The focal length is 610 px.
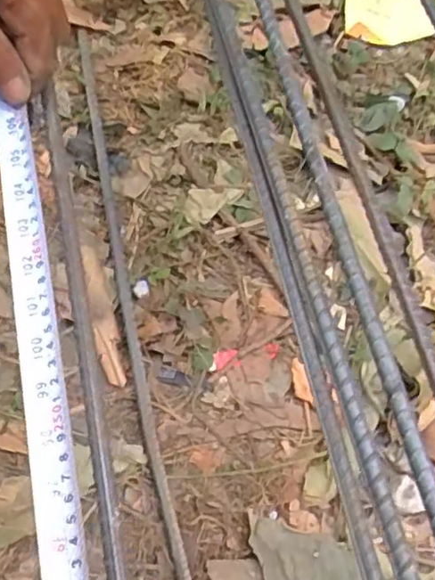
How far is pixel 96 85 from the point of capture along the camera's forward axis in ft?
2.138

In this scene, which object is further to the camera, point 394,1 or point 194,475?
point 394,1

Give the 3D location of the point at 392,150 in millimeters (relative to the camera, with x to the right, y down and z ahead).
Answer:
(166, -132, 582)

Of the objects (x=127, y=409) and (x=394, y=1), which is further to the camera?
(x=394, y=1)

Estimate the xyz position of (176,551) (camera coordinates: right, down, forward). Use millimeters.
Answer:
(-31, 193, 447)

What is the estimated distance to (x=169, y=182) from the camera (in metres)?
0.591

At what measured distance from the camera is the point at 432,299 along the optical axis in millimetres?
501

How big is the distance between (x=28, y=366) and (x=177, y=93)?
0.400 m

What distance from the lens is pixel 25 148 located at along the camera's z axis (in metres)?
0.366

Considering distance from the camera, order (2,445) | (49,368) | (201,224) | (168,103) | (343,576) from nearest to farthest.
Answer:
1. (49,368)
2. (343,576)
3. (2,445)
4. (201,224)
5. (168,103)

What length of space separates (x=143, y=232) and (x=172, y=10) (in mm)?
260

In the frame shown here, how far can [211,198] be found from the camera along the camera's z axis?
581 mm

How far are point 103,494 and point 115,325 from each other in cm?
25.4

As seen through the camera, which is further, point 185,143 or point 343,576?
point 185,143

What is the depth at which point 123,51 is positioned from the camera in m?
0.663

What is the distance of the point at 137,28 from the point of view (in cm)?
67.3

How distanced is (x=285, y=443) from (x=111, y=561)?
0.783ft

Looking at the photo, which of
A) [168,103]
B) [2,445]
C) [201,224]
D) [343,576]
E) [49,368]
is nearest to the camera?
[49,368]

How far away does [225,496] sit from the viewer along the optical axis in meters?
0.468

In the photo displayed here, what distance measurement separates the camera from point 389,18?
0.675m

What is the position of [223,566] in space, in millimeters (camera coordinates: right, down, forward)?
(4, 202, 441)

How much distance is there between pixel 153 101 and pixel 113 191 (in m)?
0.110

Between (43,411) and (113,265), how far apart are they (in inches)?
10.17
